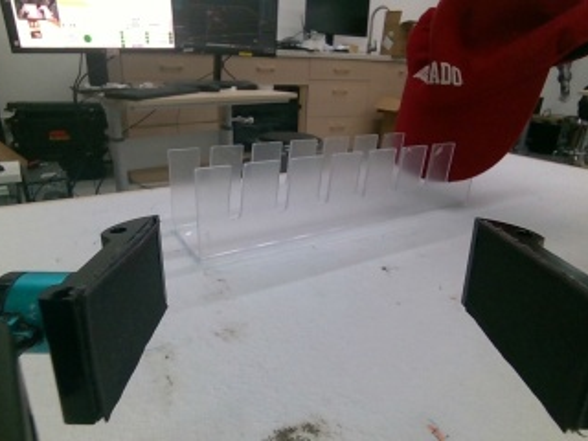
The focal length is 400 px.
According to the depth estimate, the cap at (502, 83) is 37.2 cm from the camera.
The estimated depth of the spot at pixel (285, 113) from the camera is 281.6 cm.
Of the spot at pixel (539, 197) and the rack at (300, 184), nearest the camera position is the rack at (300, 184).
